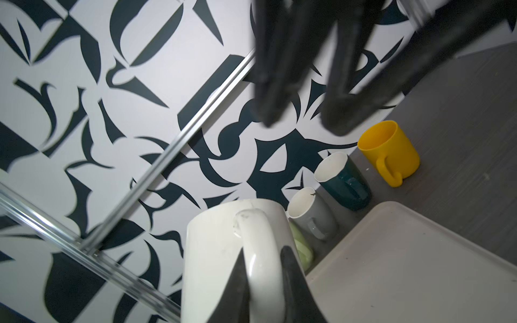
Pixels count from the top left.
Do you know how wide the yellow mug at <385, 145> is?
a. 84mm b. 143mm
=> a
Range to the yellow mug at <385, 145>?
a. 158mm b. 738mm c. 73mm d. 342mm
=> d
